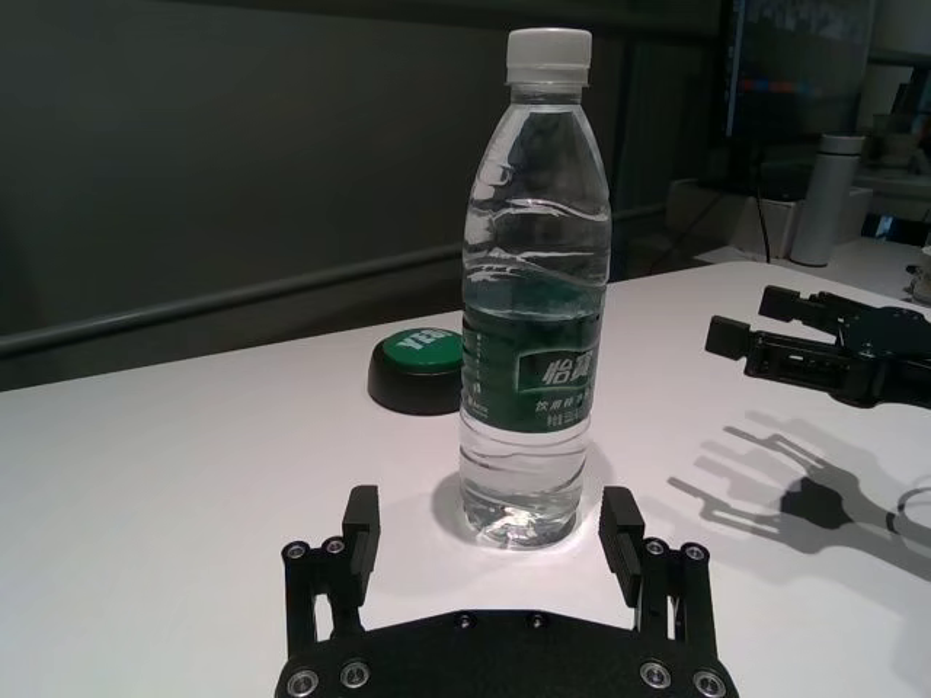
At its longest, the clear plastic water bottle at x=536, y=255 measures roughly 0.23 m.
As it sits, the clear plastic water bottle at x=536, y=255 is 0.22 m tall.
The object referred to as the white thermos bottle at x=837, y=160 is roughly 0.22 m long.
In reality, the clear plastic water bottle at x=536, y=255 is 0.06 m wide.
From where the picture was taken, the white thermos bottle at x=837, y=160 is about 0.97 m away.
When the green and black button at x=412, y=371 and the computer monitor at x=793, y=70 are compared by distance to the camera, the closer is the green and black button.
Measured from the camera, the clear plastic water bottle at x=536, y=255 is 0.23 m away.
